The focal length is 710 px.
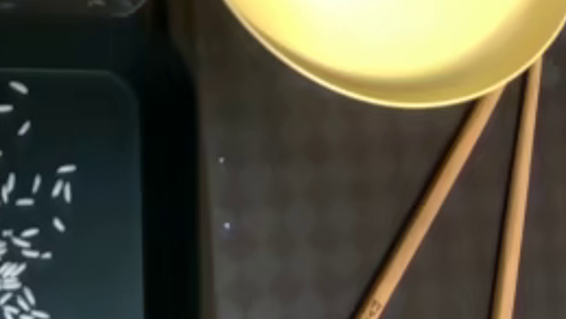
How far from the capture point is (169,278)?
9.85 inches

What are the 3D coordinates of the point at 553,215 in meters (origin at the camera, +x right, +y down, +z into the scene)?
(0.115, 0.024, 0.334)

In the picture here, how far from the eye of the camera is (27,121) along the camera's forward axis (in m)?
0.244

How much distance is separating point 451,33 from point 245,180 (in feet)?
0.357

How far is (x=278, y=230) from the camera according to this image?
0.281 metres

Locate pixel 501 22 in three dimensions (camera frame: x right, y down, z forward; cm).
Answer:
(9.0, -5.8, 31.9)

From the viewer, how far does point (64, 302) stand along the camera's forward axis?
0.246 meters

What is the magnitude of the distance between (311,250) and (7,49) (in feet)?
0.456

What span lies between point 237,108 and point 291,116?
0.023 m

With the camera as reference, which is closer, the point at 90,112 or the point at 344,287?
the point at 90,112

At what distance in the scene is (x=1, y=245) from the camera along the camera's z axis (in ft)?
0.780

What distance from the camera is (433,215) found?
0.308 meters

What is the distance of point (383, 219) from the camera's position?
0.300m

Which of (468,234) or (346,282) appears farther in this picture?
(468,234)

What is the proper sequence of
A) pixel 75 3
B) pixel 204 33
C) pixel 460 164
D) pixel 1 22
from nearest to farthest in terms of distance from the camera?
pixel 1 22 → pixel 75 3 → pixel 204 33 → pixel 460 164

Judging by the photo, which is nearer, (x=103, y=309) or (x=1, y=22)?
(x=1, y=22)

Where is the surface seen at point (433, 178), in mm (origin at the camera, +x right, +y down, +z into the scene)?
(60, 8, 311)

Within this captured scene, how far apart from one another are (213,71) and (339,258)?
0.090 metres

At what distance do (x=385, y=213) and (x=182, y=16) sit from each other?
114 millimetres

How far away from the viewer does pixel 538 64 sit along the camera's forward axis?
335mm

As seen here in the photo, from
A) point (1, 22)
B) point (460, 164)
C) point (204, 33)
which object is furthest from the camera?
point (460, 164)

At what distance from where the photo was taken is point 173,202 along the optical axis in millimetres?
245
